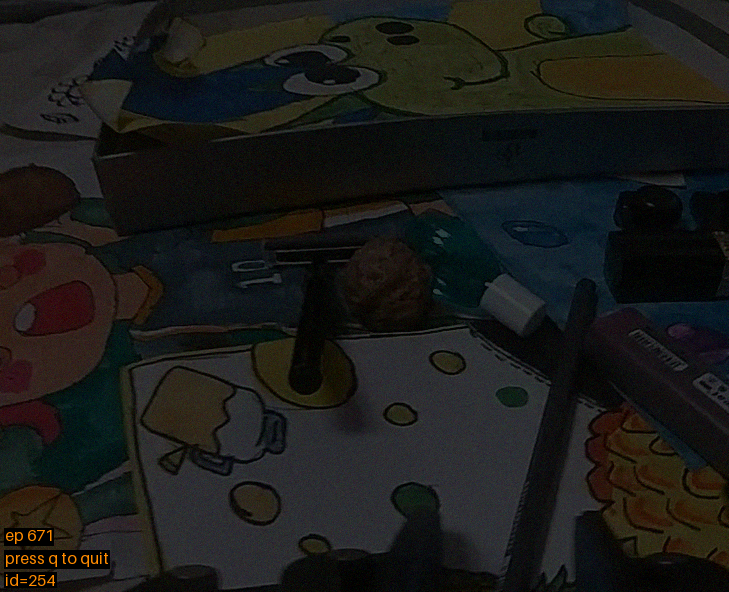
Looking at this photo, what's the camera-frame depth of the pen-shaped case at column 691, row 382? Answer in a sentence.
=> That's 0.185 m.
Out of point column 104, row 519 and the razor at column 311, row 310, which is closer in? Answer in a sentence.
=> Pretty sure it's point column 104, row 519.
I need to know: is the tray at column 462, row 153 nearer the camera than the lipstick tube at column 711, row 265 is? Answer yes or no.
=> No
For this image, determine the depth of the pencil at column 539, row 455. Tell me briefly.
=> Estimated at 0.183 m.
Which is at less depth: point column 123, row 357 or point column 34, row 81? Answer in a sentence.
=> Point column 123, row 357 sits closer.
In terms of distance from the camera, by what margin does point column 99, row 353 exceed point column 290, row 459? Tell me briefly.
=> Something like 0.050 m.
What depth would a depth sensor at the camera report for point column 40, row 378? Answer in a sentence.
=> The camera is 0.221 m from point column 40, row 378.
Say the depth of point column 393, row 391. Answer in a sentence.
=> Its depth is about 0.204 m.
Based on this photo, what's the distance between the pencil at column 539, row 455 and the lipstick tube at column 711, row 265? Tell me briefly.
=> Estimated: 0.105 m.
